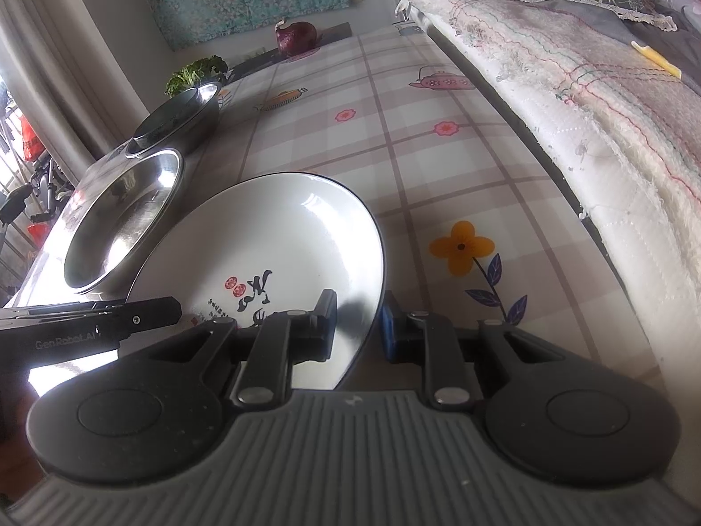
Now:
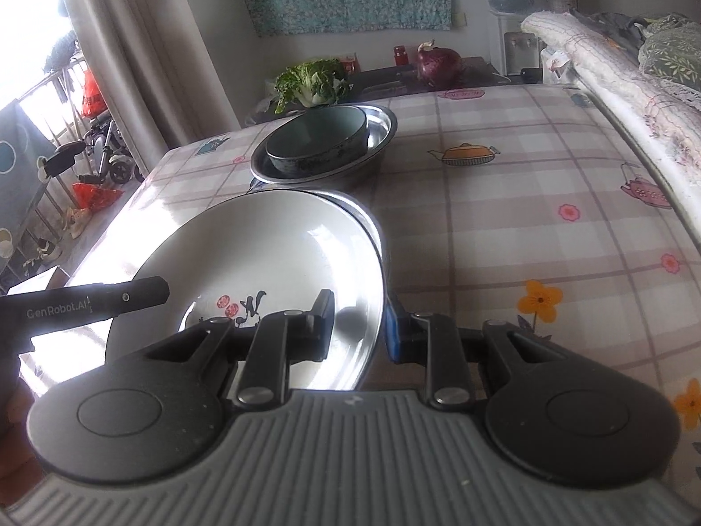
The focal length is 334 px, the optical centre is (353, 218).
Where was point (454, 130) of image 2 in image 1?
[280, 85]
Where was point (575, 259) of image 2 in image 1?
[337, 147]
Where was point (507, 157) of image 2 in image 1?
[311, 91]
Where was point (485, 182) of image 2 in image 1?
[285, 115]
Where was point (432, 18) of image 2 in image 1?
[330, 0]
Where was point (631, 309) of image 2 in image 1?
[384, 172]
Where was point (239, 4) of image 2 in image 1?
[149, 24]
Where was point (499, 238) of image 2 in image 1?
[279, 149]
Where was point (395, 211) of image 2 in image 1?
[215, 154]
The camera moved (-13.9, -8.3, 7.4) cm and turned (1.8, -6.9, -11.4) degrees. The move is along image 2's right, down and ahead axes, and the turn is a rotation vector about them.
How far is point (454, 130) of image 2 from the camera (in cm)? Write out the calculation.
In image 1: (280, 85)
Lens distortion: too large to triangulate
Estimated depth ≈ 39.2 cm
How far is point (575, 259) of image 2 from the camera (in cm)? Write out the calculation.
In image 1: (337, 147)
Lens distortion: too large to triangulate
Estimated depth ≈ 21.4 cm
